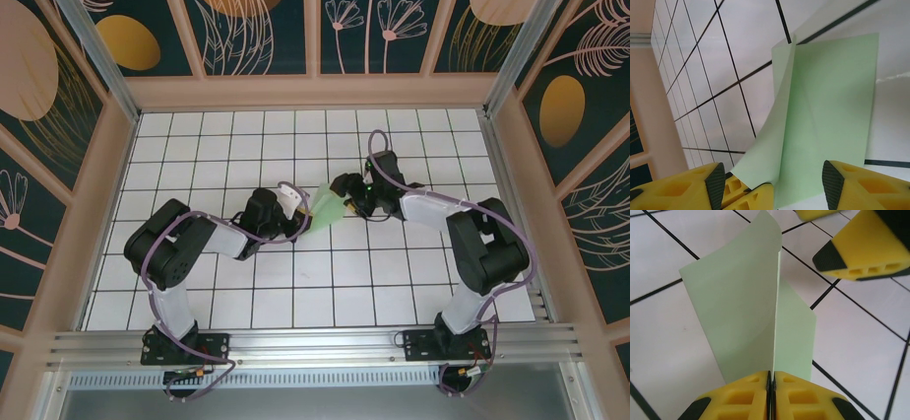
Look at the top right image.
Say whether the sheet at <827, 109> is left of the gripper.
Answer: No.
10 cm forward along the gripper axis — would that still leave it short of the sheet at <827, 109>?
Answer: No.
